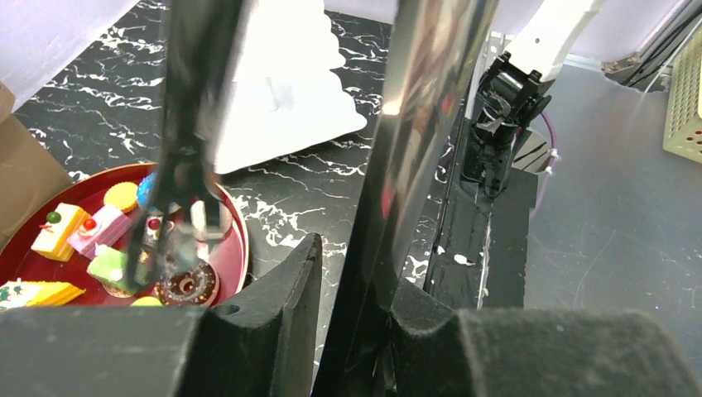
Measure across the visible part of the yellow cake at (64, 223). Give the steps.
Actual span ≈ 6.9 cm
Edge pixels: (48, 258), (73, 205)
Span in pixels = √((73 - 48)² + (258 - 205)²) = 59 px
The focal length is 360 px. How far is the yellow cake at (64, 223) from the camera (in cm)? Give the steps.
Depth = focal length · actual span / span in pixels = 360 · 6.9 / 59 = 42.1 cm
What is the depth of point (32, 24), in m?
0.587
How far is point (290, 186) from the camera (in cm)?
52.5
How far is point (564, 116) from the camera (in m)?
0.625
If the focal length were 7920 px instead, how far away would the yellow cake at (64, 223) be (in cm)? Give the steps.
Depth = focal length · actual span / span in pixels = 7920 · 6.9 / 59 = 926.2 cm
